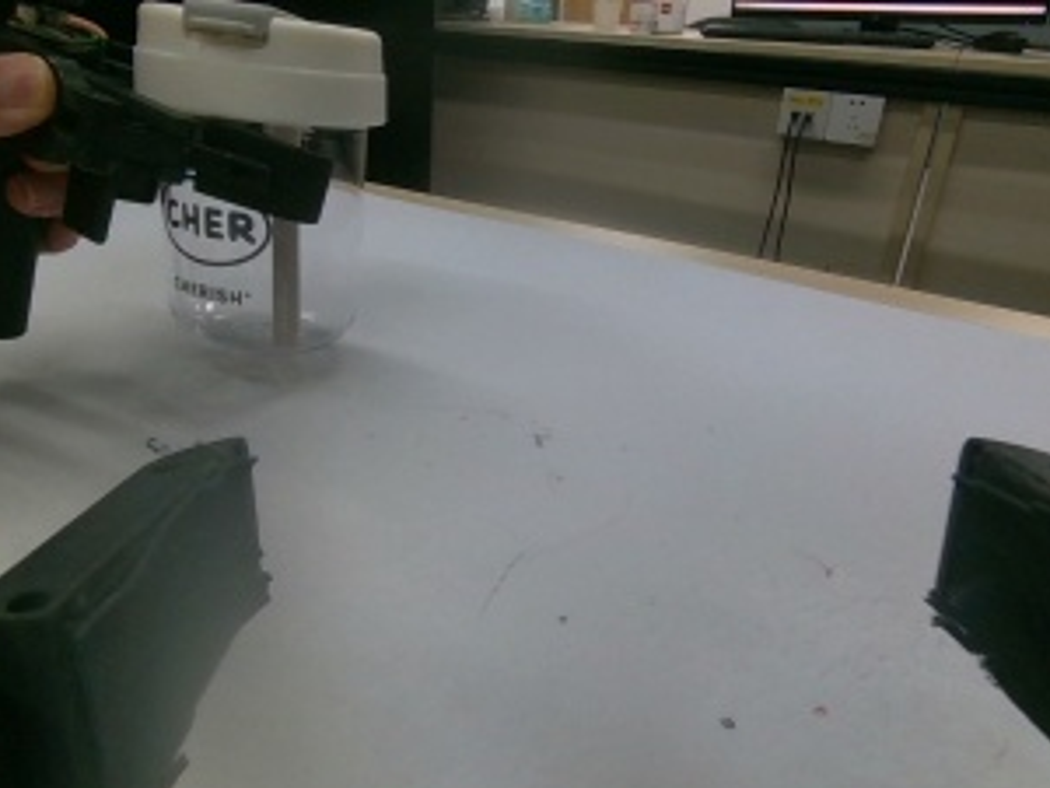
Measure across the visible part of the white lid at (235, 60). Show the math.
Real size: about 7.5 cm
Endpoints: (138, 47), (384, 81)
Apparent size = sqrt((384 - 138)^2 + (81 - 47)^2) = 248 px
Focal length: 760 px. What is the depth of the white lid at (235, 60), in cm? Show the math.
Distance from the camera = focal length * real size / apparent size = 760 * 7.5 / 248 = 23.0 cm
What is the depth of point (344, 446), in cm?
26.0
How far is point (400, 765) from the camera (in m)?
0.155
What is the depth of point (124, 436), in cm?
26.2
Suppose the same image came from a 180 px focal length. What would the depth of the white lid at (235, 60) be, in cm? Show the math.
Distance from the camera = focal length * real size / apparent size = 180 * 7.5 / 248 = 5.4 cm
